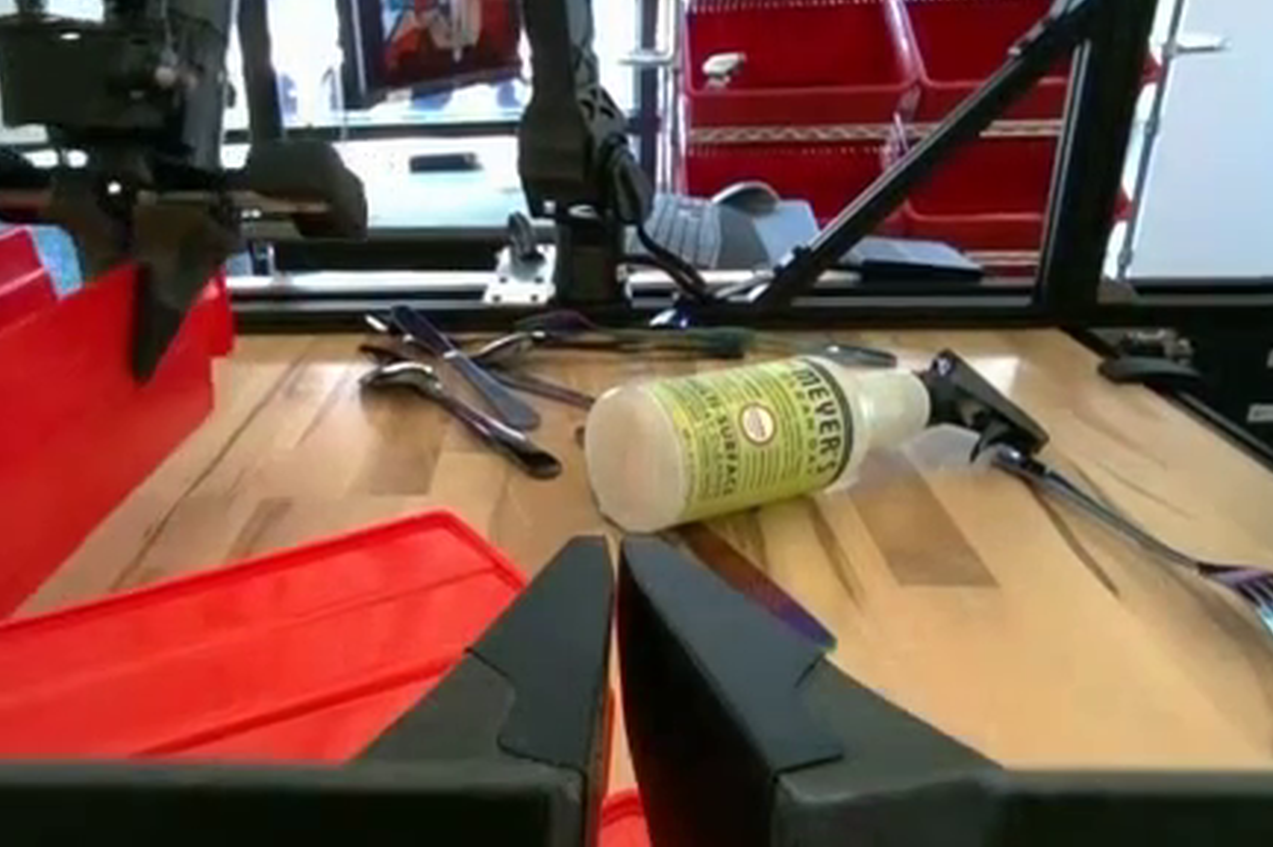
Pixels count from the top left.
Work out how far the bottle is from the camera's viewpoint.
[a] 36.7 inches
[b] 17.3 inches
[b]
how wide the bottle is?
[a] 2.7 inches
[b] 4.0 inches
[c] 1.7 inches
[a]
